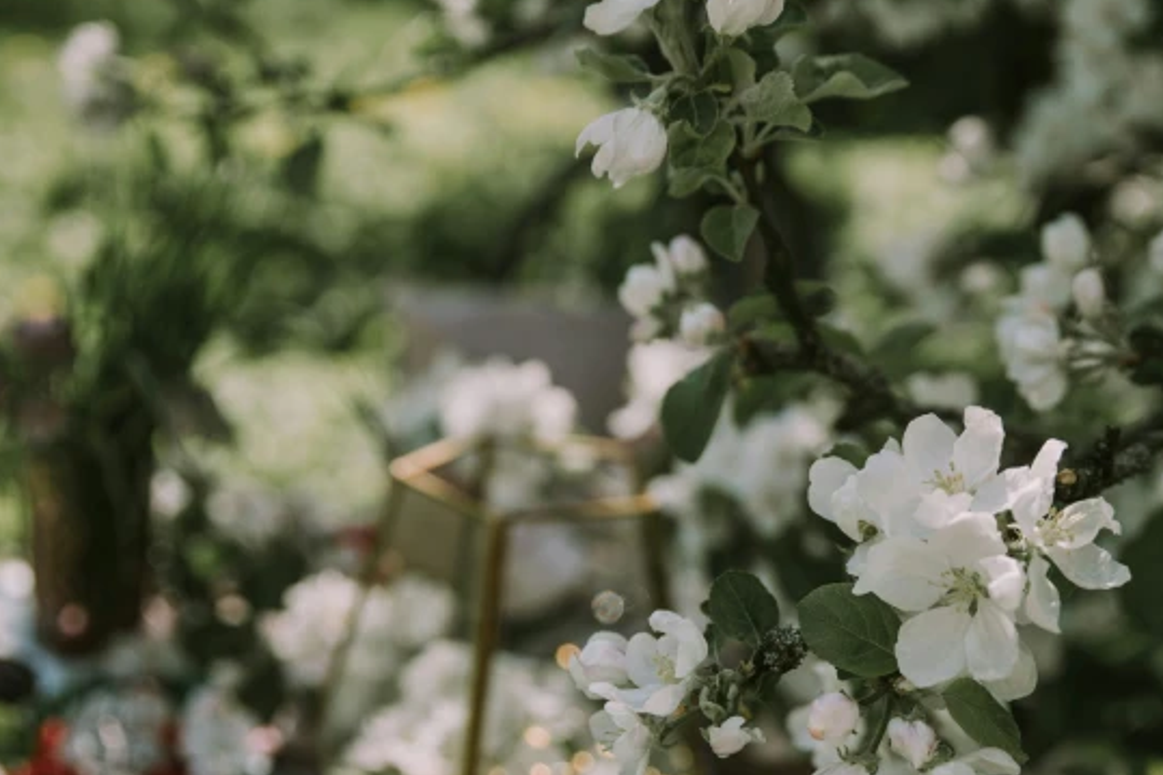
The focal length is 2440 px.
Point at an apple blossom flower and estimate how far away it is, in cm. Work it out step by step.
Pixel: (950, 601)
Endpoints: (928, 538), (980, 678)
Size in pixels = √((980 - 928)² + (678 - 538)²) = 149 px
Actual size ≈ 4.1 cm
Distance = focal length · actual size / size in pixels = 2440 · 4.1 / 149 = 67.1 cm
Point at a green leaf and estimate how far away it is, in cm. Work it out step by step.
Pixel: (844, 78)
Endpoints: (795, 76), (907, 83)
Size in pixels = √((907 - 795)² + (83 - 76)²) = 112 px
Actual size ≈ 3.6 cm
Distance = focal length · actual size / size in pixels = 2440 · 3.6 / 112 = 78.4 cm
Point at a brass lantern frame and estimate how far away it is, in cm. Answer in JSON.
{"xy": [490, 618], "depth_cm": 98.2}
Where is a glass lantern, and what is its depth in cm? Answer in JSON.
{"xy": [512, 702], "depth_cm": 103.1}
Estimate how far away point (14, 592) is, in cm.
125.9
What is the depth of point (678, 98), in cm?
73.1
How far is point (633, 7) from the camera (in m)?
0.717
